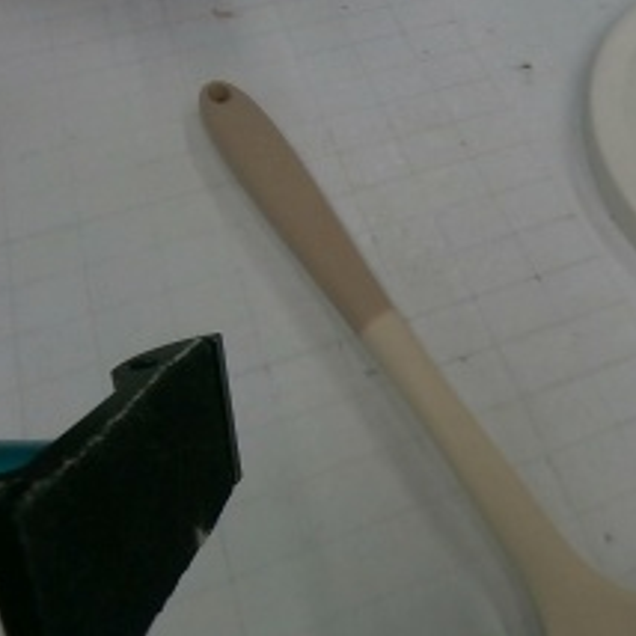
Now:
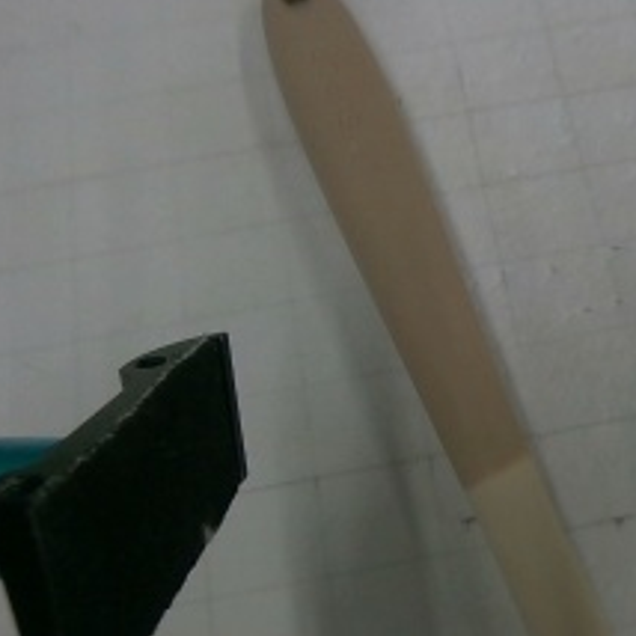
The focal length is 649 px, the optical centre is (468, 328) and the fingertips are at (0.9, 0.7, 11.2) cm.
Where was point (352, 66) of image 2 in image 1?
[263, 131]
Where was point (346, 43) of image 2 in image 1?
[257, 120]
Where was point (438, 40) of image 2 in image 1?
[314, 117]
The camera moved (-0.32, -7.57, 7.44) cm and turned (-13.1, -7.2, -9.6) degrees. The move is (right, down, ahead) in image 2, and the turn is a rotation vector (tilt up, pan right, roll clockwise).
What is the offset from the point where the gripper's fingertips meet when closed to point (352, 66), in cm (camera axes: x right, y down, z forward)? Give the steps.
In image 1: (263, 131)
Lens distortion: small
With the camera's turn undone = (263, 131) rotated by (13.1, 7.2, 9.6) degrees = (384, -66)
Parallax in y = -66 - 66 = -132 px
Pixels from centre = -66 - 328 = -394 px
Depth = (focal length * move down - pixels from centre * move ahead) / parallax = (649 * (-7.57) - (-394) * 7.44) / (-132) = (-4912.93 - (-2931.36)) / (-132) = -1981.57 / (-132) = 15.0 cm
Right of the camera = (x - centre x) * depth / focal length = (352 - 468) * 15.0 / 649 = -2.7 cm
Down from the camera = (y - centre y) * depth / focal length = (66 - 328) * 15.0 / 649 = -6.1 cm
From the fingertips = (right, down, depth) - fingertips = (-2.7, -6.1, 15.0) - (0.9, 0.7, 11.2) = (-3.6, -6.8, 3.8) cm
Between the fingers? no
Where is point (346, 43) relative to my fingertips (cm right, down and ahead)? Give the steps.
In image 1: (257, 120)
Lens distortion: small
With the camera's turn undone = (257, 120) rotated by (13.1, 7.2, 9.6) degrees = (379, -79)
Parallax in y = -79 - 43 = -122 px
Pixels from centre = -79 - 328 = -407 px
Depth = (focal length * move down - pixels from centre * move ahead) / parallax = (649 * (-7.57) - (-407) * 7.44) / (-122) = (-4912.93 - (-3028.08)) / (-122) = -1884.85 / (-122) = 15.4 cm
Right of the camera = (x - centre x) * depth / focal length = (346 - 468) * 15.4 / 649 = -2.9 cm
Down from the camera = (y - centre y) * depth / focal length = (43 - 328) * 15.4 / 649 = -6.8 cm
From the fingertips = (right, down, depth) - fingertips = (-2.9, -6.8, 15.4) - (0.9, 0.7, 11.2) = (-3.8, -7.5, 4.2) cm
Between the fingers? no
